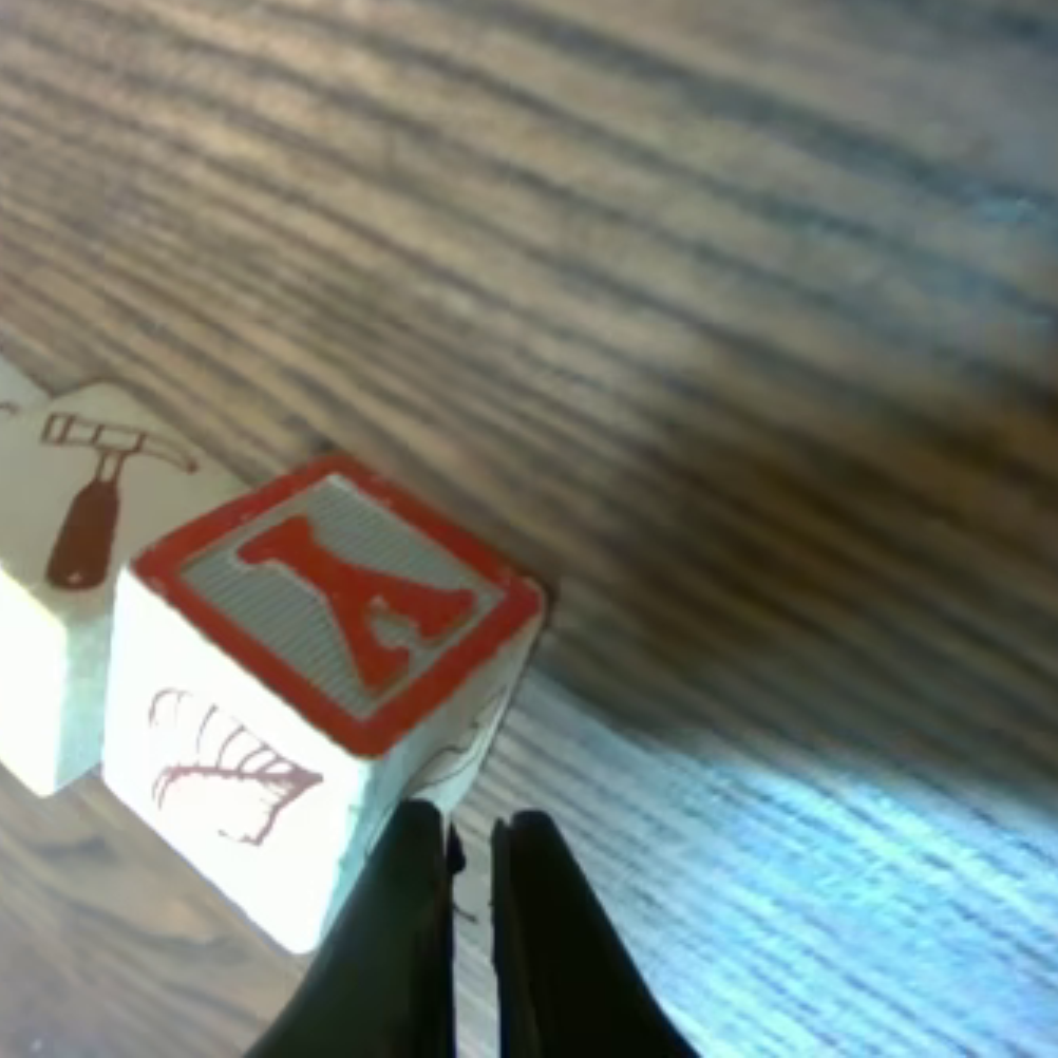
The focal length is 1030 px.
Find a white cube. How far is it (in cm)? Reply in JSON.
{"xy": [331, 619], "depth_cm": 9.2}
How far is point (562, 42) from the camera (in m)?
0.081
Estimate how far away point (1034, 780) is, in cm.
8.3
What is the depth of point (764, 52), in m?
0.073
